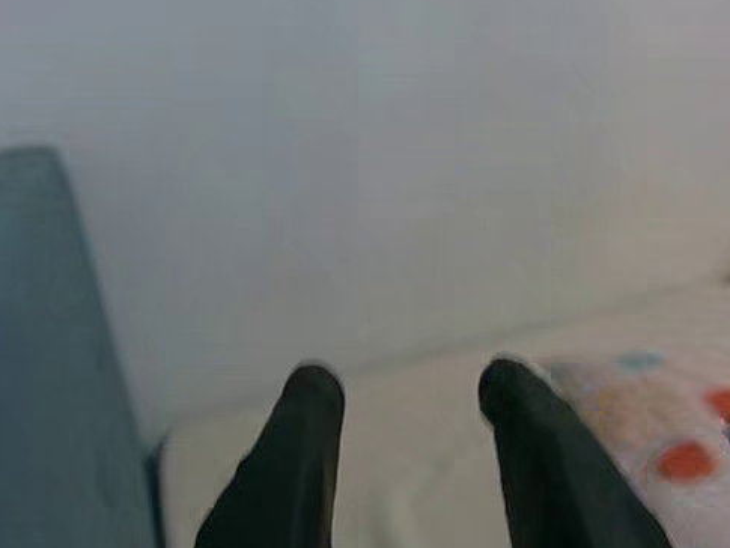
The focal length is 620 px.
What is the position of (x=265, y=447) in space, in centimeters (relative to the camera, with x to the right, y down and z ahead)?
(-1.3, 2.2, 7.7)

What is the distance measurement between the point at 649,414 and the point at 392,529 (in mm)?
320

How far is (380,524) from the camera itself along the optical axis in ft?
2.048

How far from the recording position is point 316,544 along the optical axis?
0.066m

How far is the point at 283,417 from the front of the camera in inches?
3.29

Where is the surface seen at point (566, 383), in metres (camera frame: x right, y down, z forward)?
(0.268, 0.146, 0.819)

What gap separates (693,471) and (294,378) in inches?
24.79

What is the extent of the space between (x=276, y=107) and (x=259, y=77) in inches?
1.78

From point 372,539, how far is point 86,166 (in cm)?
58.7

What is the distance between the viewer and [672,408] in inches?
27.38

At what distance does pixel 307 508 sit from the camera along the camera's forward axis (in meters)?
0.067

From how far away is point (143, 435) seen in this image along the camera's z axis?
0.922m

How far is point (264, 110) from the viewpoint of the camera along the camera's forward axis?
34.07 inches

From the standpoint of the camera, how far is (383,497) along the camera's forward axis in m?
0.656

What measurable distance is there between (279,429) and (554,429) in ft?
0.119

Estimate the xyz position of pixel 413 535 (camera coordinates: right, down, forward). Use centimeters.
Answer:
(4.8, 26.2, 61.0)

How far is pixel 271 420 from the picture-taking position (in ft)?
0.277
